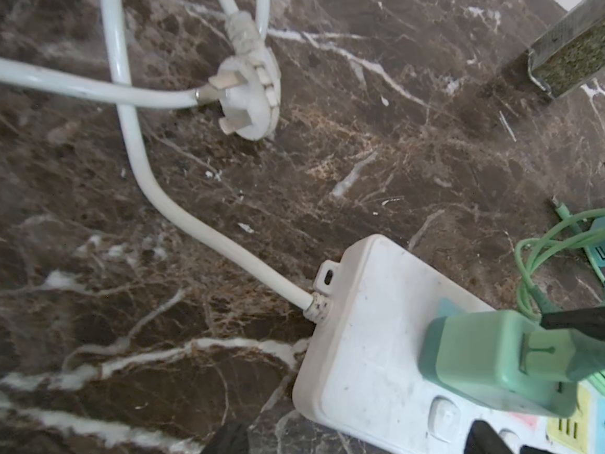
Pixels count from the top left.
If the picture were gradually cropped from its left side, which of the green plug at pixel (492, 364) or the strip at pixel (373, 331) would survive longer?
The green plug.

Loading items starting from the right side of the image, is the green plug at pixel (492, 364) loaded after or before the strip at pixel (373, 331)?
Before.

